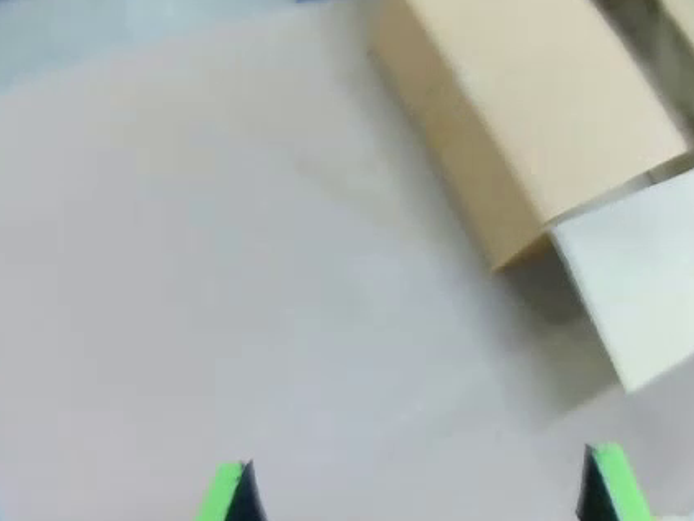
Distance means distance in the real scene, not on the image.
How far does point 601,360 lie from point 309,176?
29.8 cm

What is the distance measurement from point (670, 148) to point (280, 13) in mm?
374

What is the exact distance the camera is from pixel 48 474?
1.206ft

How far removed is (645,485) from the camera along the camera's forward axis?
0.455 meters

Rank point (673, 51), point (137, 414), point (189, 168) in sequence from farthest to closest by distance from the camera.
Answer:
point (673, 51) > point (189, 168) > point (137, 414)

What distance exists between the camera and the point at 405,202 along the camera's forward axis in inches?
19.55

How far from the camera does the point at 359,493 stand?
408 mm

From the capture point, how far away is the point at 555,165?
15.67 inches

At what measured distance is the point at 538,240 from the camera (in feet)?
1.392

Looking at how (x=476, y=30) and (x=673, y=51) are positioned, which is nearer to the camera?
(x=476, y=30)

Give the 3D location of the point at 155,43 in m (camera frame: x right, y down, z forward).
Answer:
(-0.178, -0.203, 0.511)

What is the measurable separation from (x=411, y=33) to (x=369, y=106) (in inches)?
3.32

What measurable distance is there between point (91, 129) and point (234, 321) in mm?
210

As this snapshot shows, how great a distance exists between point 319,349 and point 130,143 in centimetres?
23.2

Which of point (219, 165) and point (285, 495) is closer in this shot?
point (285, 495)

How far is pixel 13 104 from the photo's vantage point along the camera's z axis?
1.520ft

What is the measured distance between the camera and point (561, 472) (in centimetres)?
44.3

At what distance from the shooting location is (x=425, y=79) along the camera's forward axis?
477mm

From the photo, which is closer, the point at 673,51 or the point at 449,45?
the point at 449,45

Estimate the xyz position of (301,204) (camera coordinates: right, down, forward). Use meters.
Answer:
(-0.037, -0.046, 0.479)

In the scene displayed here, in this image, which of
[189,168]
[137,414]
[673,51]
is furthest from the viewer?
[673,51]

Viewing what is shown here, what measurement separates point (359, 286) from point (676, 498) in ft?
1.152

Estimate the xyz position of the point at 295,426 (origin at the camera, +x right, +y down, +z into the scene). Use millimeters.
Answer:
(-38, 119, 416)
